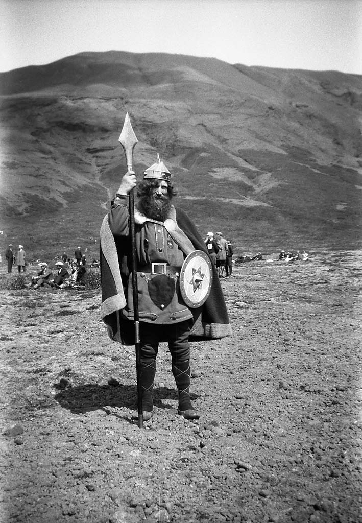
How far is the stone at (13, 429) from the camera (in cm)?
441.8
